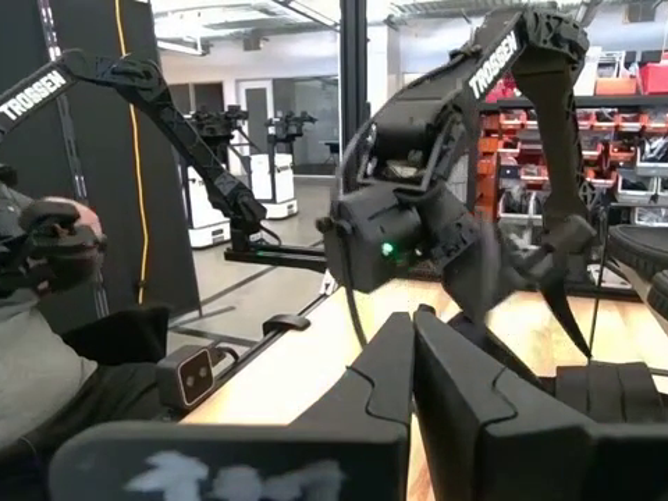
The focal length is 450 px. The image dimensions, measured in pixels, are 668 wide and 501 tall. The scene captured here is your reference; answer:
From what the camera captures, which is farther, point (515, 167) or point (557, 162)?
point (515, 167)

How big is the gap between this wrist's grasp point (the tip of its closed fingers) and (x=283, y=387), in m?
0.376

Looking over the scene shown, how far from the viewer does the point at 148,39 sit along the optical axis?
2.083 meters

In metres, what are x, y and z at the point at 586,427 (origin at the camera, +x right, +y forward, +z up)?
(0.020, 0.035, -0.014)

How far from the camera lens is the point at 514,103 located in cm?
212.2

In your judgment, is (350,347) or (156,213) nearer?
(350,347)

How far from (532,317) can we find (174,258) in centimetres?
215.6

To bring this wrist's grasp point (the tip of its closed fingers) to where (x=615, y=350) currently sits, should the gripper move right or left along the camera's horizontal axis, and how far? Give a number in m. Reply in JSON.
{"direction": "right", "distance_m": 0.307}

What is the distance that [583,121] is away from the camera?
194.6 cm

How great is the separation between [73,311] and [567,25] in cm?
225.7

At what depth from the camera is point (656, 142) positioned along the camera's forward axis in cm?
177.9

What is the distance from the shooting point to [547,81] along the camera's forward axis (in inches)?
20.44

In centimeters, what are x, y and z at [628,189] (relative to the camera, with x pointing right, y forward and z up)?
(128.2, 186.8, 26.3)

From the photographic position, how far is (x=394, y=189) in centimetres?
36.6

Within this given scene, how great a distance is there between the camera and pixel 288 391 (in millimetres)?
449

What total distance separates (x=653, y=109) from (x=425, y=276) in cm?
166.9

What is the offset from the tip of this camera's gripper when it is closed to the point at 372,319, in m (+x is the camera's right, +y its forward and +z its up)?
(0.035, 0.502, -0.075)

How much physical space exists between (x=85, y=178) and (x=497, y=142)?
195.5 centimetres

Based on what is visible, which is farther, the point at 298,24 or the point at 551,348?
the point at 298,24

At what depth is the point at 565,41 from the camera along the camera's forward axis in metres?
0.475

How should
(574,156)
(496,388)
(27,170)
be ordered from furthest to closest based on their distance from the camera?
(27,170) → (574,156) → (496,388)

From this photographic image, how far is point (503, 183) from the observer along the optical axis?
2.189m

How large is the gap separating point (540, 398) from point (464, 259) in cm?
32.8

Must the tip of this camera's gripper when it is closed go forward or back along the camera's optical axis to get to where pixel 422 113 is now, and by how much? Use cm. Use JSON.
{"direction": "forward", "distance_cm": 26.0}

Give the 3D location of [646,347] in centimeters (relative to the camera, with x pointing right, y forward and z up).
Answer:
(36.5, 49.9, -11.3)

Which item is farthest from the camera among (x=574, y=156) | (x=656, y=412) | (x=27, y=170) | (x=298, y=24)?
(x=298, y=24)

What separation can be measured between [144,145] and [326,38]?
2.945 m
